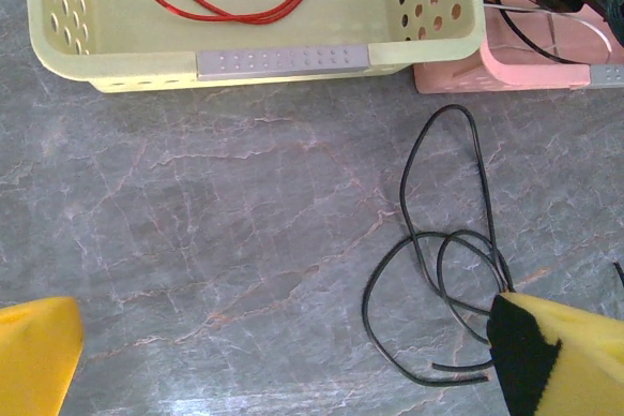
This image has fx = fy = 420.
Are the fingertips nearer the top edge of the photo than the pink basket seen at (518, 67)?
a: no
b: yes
a
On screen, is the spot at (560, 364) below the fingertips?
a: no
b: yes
b
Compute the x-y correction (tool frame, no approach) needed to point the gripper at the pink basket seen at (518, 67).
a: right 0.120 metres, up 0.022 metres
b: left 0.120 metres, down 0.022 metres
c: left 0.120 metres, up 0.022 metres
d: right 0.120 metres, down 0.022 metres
a
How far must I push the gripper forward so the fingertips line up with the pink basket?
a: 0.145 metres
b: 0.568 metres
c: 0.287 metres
a
